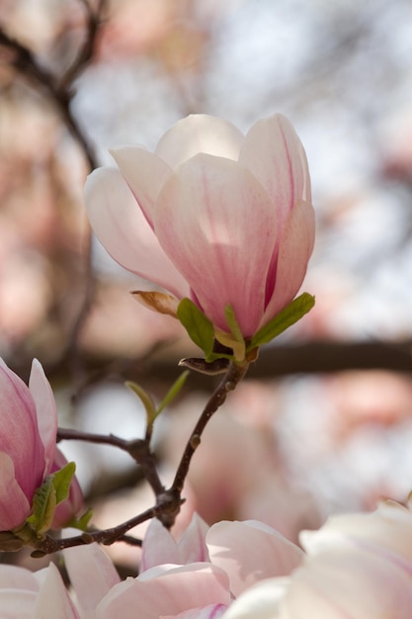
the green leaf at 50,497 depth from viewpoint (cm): 45
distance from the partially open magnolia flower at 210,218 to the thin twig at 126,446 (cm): 12
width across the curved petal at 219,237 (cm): 4
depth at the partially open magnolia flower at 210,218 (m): 0.46
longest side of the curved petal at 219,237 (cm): 6
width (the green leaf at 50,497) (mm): 9
